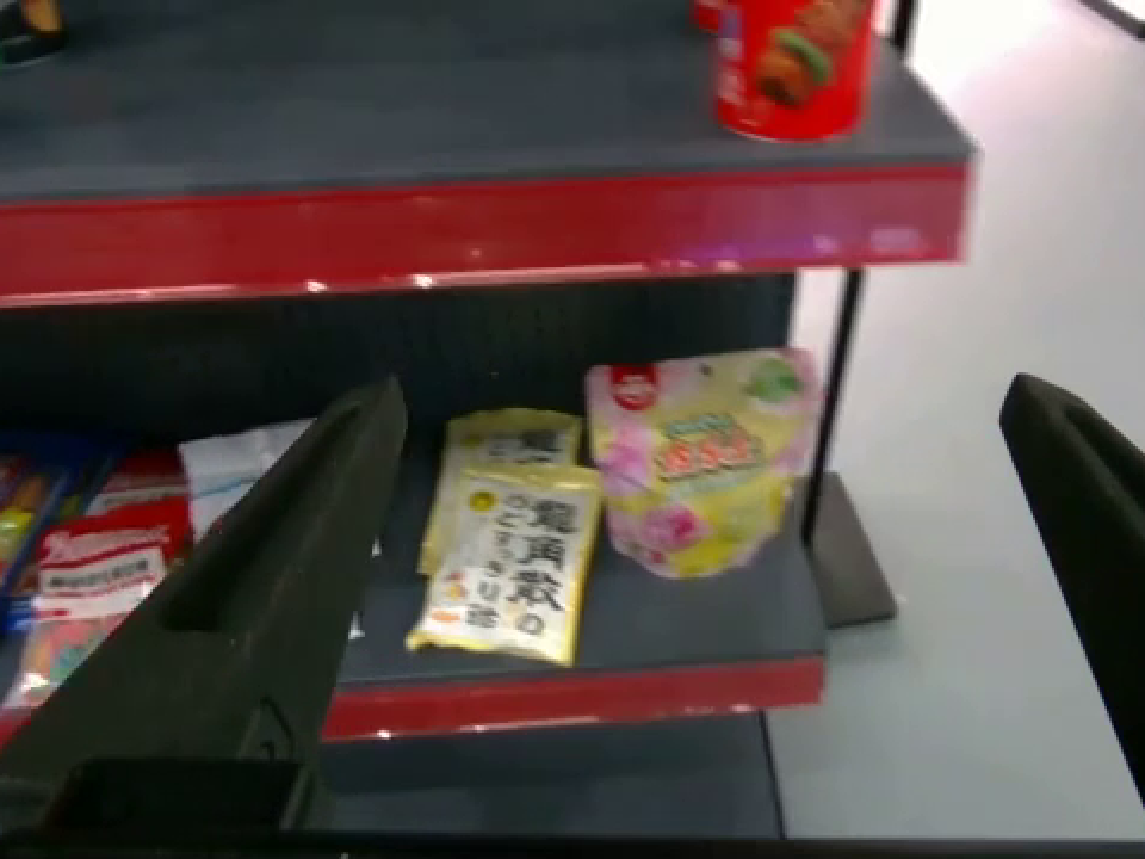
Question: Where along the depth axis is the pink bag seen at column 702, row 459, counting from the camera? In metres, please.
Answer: 0.623 m from the camera.

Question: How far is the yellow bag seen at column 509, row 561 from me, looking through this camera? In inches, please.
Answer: Somewhere near 26.8 in.

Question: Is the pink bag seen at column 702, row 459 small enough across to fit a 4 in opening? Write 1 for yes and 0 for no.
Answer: 0

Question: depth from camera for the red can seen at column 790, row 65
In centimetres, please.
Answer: 31.7 cm or so.

